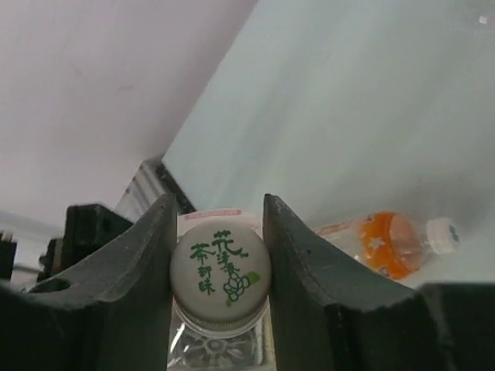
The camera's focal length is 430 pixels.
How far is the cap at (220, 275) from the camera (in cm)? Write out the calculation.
True span ≈ 3.4 cm
Edge pixels: (220, 220), (220, 337)
Span in pixels = 337 − 220 = 117 px
Distance from the camera = focal length × true span ÷ span in pixels = 430 × 3.4 ÷ 117 = 12.5 cm
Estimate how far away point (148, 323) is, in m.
0.091
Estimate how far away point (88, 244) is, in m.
0.211
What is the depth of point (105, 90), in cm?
81.8
